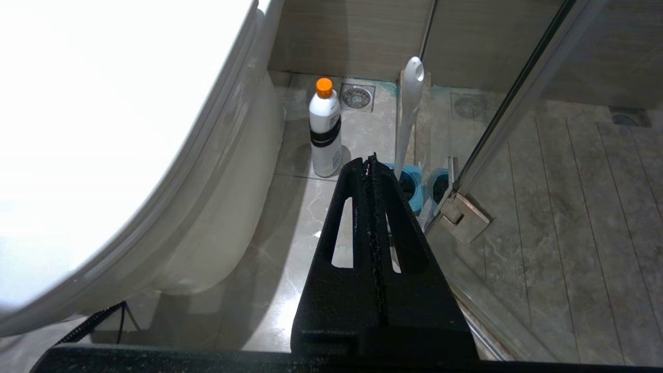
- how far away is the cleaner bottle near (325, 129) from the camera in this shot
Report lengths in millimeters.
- 679 mm.
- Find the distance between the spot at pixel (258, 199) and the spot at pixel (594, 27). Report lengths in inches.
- 26.8 in.
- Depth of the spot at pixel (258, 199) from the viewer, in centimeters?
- 78.7 cm.
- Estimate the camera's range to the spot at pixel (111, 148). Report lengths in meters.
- 0.335 m.
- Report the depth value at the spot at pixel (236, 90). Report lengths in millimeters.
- 441 mm.
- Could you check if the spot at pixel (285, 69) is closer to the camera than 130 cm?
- Yes.
